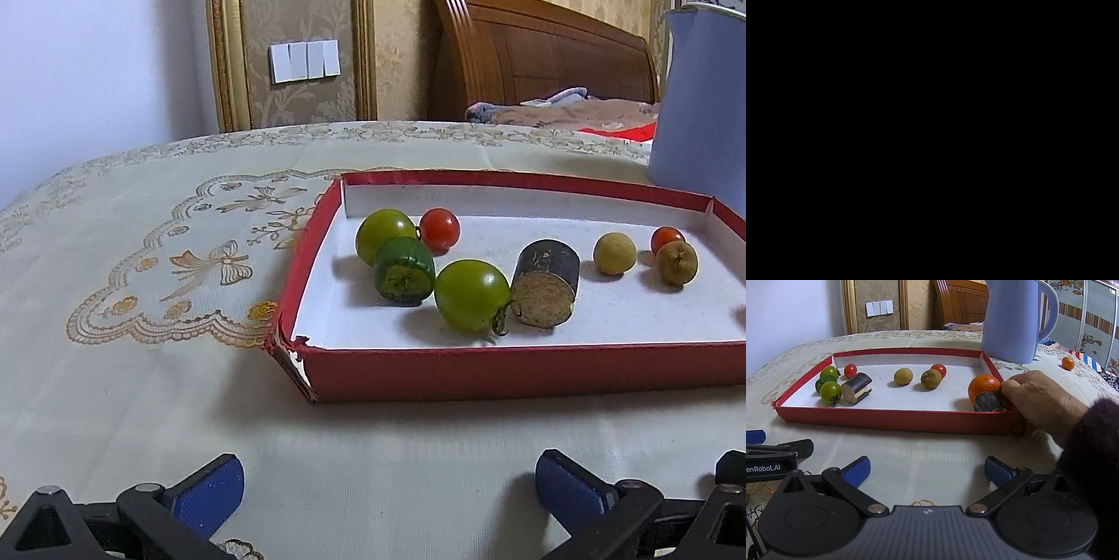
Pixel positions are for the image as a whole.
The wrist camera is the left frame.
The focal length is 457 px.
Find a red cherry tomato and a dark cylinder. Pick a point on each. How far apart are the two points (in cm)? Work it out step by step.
Red cherry tomato: pixel (439, 228), depth ~ 26.7 cm
Dark cylinder: pixel (546, 291), depth ~ 20.3 cm
Gap across the image ~ 6.2 cm
Depth gap = 26.7 - 20.3 = 6.4 cm
Straight-line distance = sqrt(gap across the image**2 + depth gap**2) = sqrt(6.2**2 + 6.4**2) = 8.9 cm
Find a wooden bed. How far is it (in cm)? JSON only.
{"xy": [535, 61], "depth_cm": 125.4}
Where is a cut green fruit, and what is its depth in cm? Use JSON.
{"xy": [404, 270], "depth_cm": 22.2}
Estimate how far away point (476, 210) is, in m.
0.315
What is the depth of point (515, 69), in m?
1.203
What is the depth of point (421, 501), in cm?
14.4
